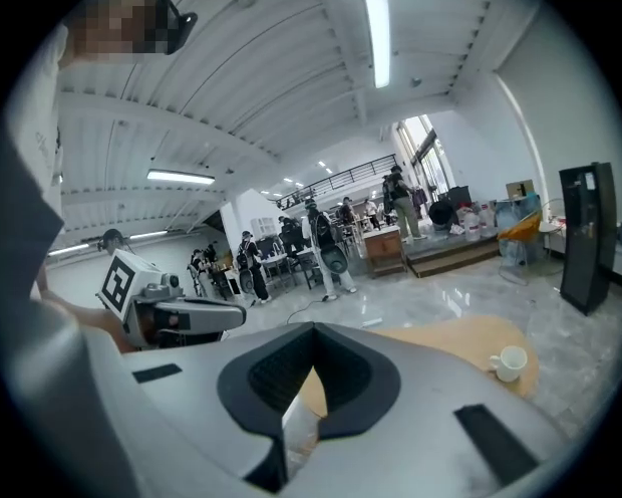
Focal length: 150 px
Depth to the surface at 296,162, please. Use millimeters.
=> 2834
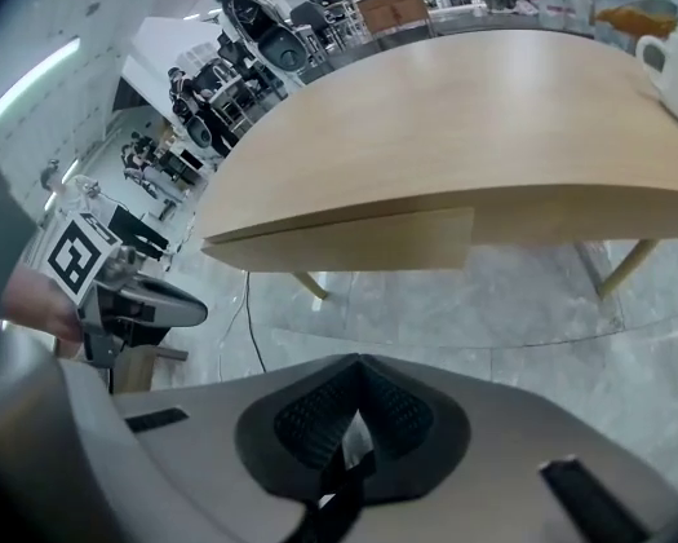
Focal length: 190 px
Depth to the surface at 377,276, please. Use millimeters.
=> 612
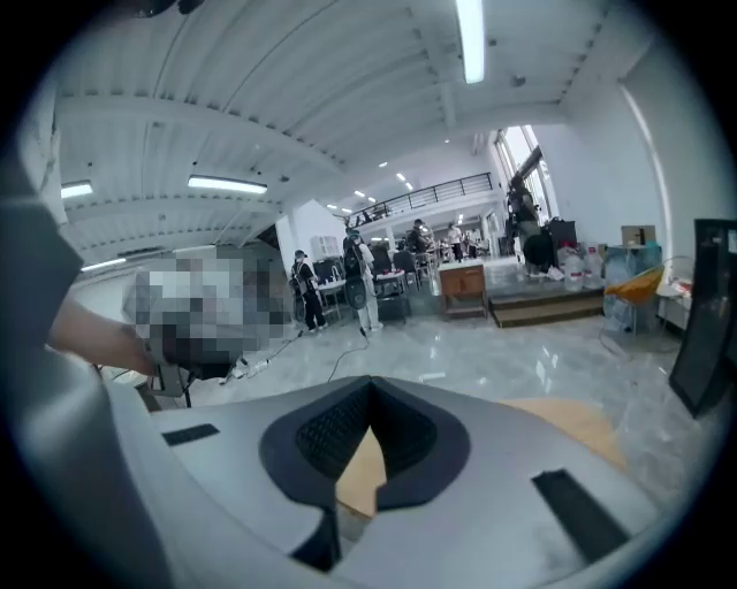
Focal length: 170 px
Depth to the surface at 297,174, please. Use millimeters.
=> 2605
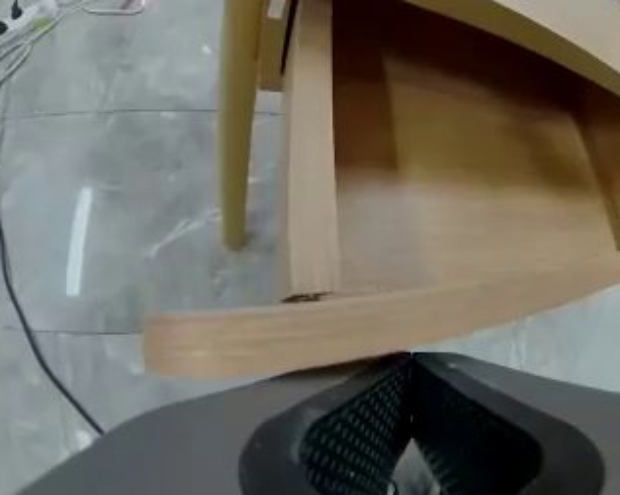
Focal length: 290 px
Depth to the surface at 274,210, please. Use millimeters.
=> 548
